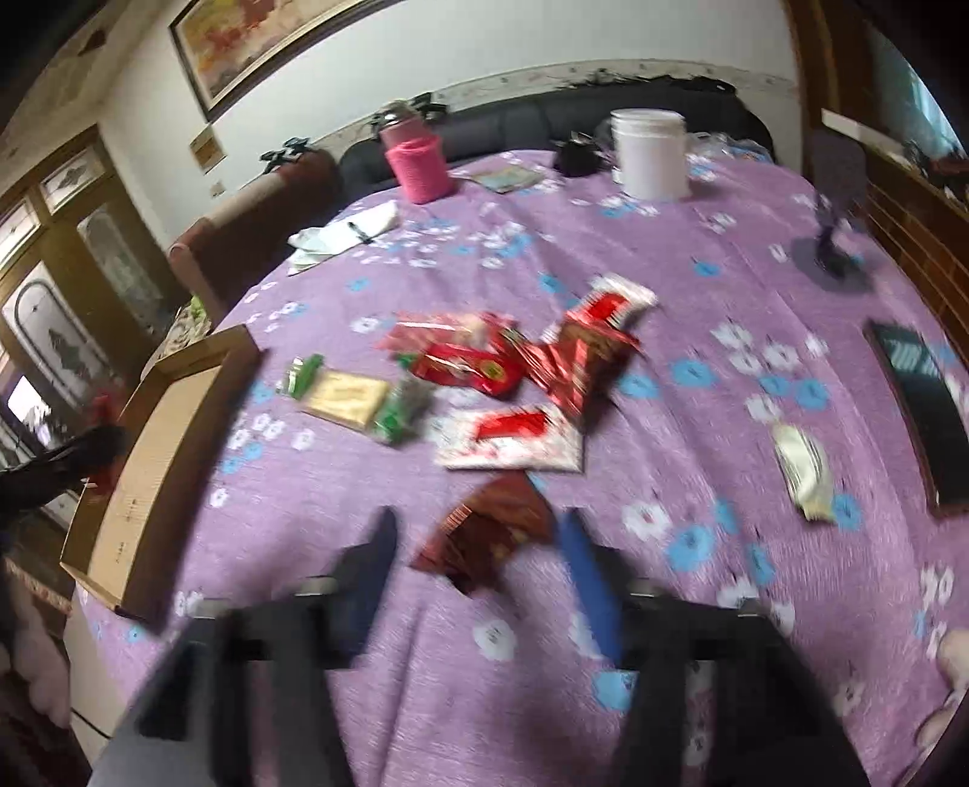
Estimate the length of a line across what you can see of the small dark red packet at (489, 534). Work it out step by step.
True size: about 5.5 cm
Opposite edges: (440, 575), (541, 493)
Size in the image = sqrt((541 - 440)^2 + (575 - 493)^2) = 130 px
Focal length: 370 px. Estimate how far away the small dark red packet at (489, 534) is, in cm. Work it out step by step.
Distance from the camera = focal length * true size / size in the image = 370 * 5.5 / 130 = 15.7 cm
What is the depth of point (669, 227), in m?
0.290
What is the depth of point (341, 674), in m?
0.133
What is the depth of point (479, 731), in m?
0.107
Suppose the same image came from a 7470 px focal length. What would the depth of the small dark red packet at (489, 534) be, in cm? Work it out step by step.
Distance from the camera = focal length * true size / size in the image = 7470 * 5.5 / 130 = 316.0 cm
